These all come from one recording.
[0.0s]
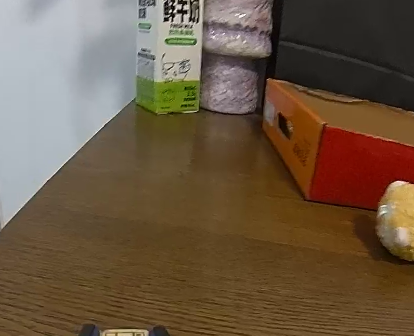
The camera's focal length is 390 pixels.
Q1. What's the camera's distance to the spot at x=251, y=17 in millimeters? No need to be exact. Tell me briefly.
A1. Approximately 535 mm.

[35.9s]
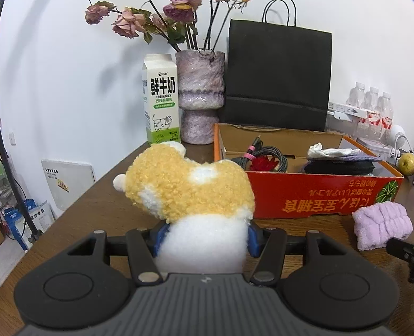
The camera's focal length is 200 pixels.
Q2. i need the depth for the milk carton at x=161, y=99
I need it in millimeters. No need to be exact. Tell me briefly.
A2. The milk carton at x=161, y=99 sits about 425 mm away.

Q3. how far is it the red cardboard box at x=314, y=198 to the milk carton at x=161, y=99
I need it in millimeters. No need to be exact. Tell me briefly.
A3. I get 370 mm.

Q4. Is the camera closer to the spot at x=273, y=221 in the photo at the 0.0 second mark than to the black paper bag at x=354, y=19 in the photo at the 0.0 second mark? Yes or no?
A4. Yes

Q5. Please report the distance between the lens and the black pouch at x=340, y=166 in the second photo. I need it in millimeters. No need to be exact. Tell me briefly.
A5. The depth is 266 mm.

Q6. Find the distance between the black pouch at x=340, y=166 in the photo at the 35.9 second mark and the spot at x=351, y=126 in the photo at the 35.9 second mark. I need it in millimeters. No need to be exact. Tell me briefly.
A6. The distance is about 247 mm.

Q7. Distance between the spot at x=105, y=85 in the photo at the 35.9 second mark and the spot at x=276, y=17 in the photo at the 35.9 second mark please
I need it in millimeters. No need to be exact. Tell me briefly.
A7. Just about 599 mm.

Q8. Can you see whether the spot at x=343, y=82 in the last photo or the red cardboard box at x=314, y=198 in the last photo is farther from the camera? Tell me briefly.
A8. The spot at x=343, y=82 in the last photo is more distant.

